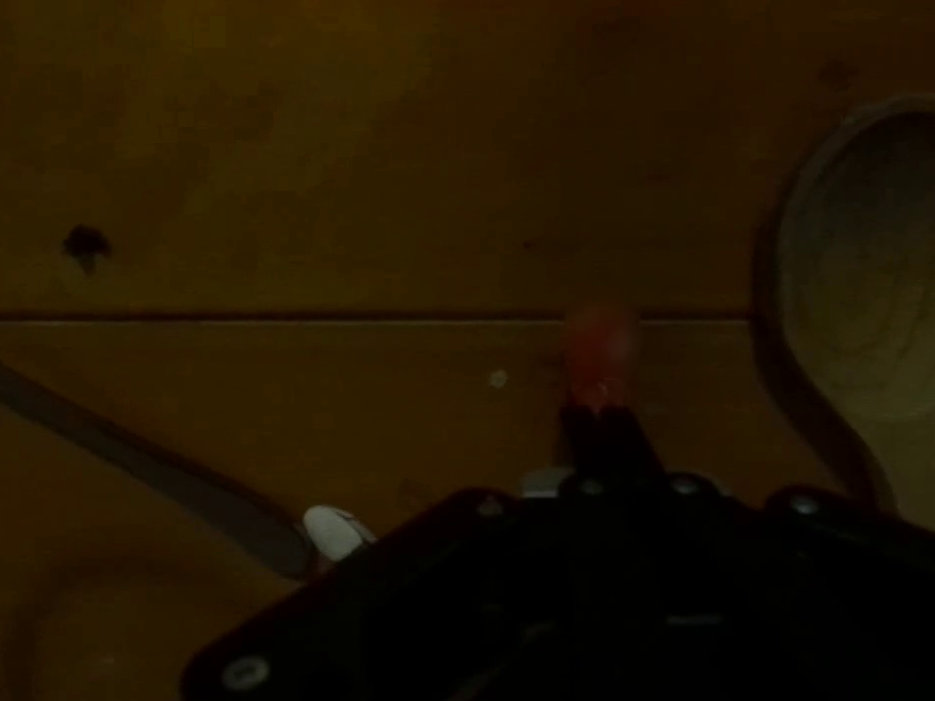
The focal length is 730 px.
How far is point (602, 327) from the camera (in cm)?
17.2
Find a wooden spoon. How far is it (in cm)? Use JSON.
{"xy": [898, 226], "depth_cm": 16.1}
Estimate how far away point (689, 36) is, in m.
0.149
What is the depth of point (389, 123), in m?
0.150
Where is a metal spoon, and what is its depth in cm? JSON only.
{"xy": [223, 502], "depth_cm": 18.2}
